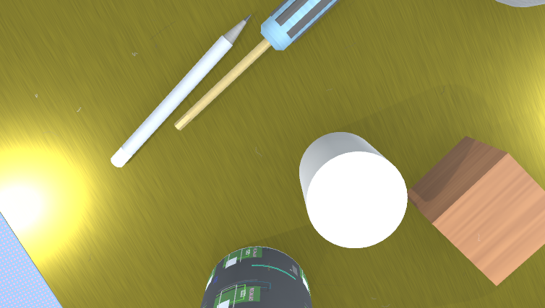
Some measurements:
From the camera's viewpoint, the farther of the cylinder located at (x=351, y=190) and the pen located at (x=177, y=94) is the pen.
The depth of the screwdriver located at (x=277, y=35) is 9.8 inches.
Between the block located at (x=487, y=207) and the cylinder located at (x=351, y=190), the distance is 2.9 inches.
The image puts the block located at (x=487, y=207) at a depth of 9.2 inches.
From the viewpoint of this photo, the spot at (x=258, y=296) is 8.9 inches away.
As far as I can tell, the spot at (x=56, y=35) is 10.5 inches from the camera.
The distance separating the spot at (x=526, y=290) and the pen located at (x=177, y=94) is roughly 10.0 inches.
